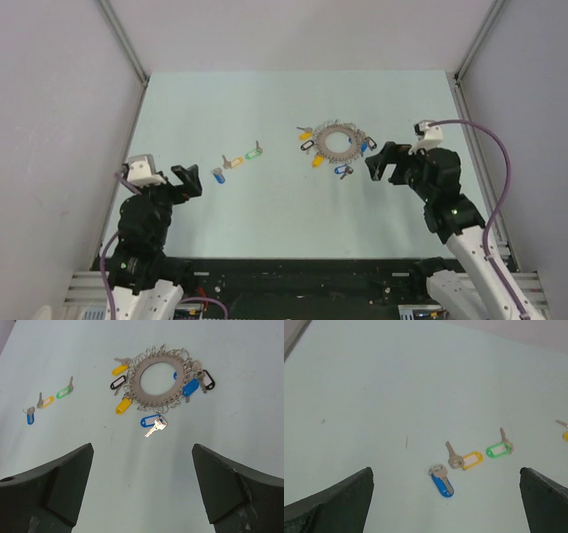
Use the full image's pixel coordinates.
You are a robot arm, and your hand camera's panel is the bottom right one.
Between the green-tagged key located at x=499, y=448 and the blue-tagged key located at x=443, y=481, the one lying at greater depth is the green-tagged key.
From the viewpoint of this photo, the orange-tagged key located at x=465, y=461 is 423 mm away.
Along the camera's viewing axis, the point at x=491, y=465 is 427 mm out.
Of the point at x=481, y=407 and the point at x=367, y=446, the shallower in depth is the point at x=367, y=446.
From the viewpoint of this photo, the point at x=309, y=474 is 370 mm away.
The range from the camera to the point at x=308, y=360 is 503 mm.
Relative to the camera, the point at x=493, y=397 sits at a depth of 529 mm.
